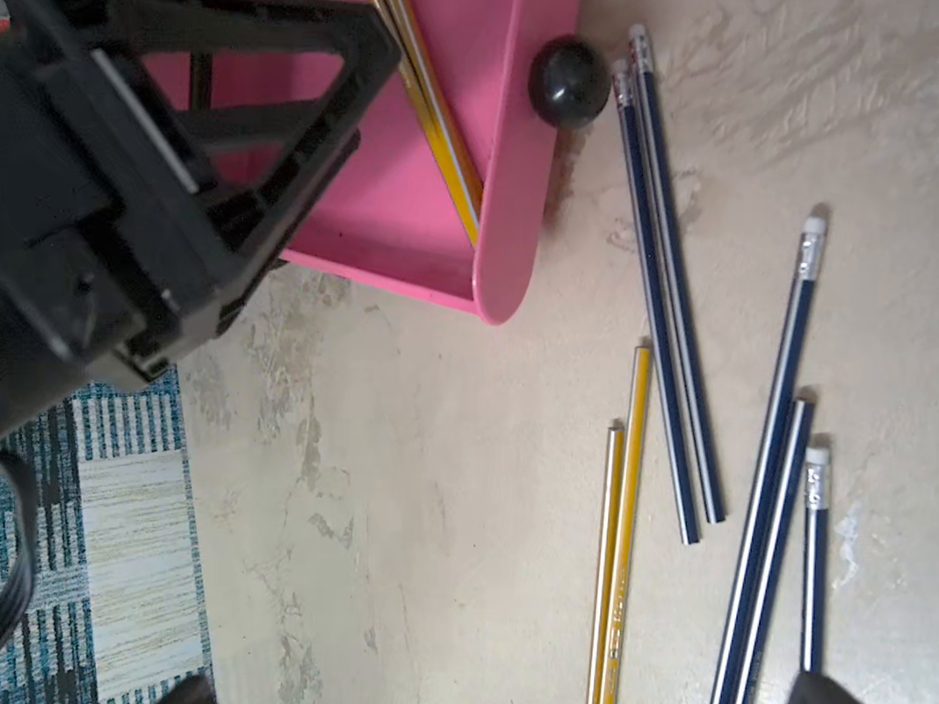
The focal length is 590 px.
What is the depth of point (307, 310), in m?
0.478
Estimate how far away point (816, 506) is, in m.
0.206
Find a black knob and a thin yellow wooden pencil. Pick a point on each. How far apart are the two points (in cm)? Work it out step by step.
Black knob: at (569, 89), depth ≈ 21.7 cm
Thin yellow wooden pencil: at (616, 433), depth ≈ 26.6 cm
Difference in the image plane ≈ 12.4 cm
Depth difference = 26.6 - 21.7 = 4.9 cm
Total distance = sqrt(difference in the image plane^2 + depth difference^2) = sqrt(12.4^2 + 4.9^2) = 13.3 cm
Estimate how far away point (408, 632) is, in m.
0.399
